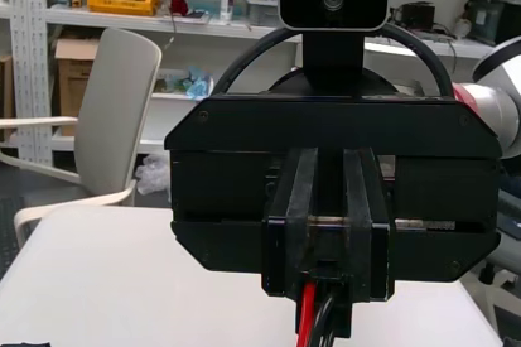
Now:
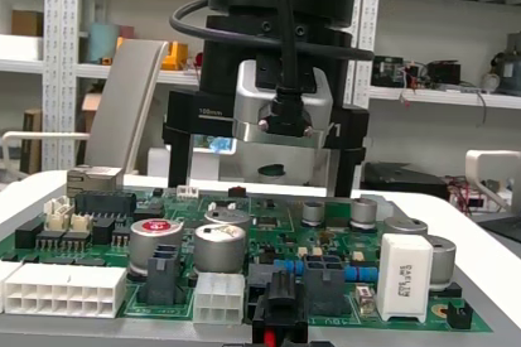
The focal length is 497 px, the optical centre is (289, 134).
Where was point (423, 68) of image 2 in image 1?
[397, 11]
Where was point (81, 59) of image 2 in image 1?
[49, 2]
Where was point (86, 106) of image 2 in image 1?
[59, 54]
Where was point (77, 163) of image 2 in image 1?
[52, 109]
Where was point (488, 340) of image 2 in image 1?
out of view
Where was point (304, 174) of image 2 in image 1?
hidden
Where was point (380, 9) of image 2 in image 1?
out of view
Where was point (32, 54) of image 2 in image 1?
out of view
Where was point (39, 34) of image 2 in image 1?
out of view
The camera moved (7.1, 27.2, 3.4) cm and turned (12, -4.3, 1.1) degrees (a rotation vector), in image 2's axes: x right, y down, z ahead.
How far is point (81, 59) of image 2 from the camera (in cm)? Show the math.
In image 1: (49, 2)
Lens distortion: small
Corrected for the turn = (49, 2) rotated by (-12, 4.3, -1.1) degrees = (99, 115)
Disparity in y = 115 - 59 = 56 px
Pixels from centre = 115 - 134 = -19 px
Depth = (focal length * move down - pixels from centre * move ahead) / disparity = (497 * 27.2 - (-19) * 3.4) / 56 = (13518.4 - (-64.6)) / 56 = 13583 / 56 = 242.6 cm
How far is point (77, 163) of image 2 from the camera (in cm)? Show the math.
In image 1: (52, 109)
Lens distortion: small
Corrected for the turn = (52, 109) rotated by (-12, 4.3, -1.1) degrees = (94, 217)
Disparity in y = 217 - 163 = 54 px
Pixels from centre = 217 - 134 = 83 px
Depth = (focal length * move down - pixels from centre * move ahead) / disparity = (497 * 27.2 - 83 * 3.4) / 54 = (13518.4 - 282.2) / 54 = 13236.2 / 54 = 245.1 cm
